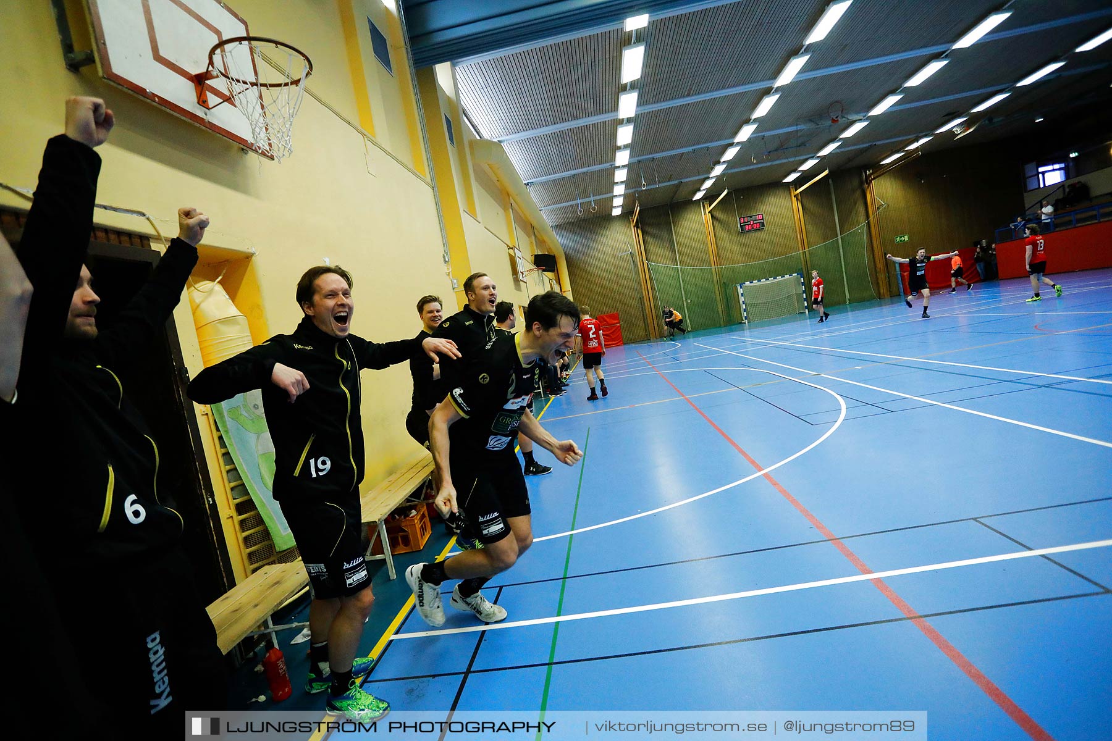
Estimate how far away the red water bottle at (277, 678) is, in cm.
278.3
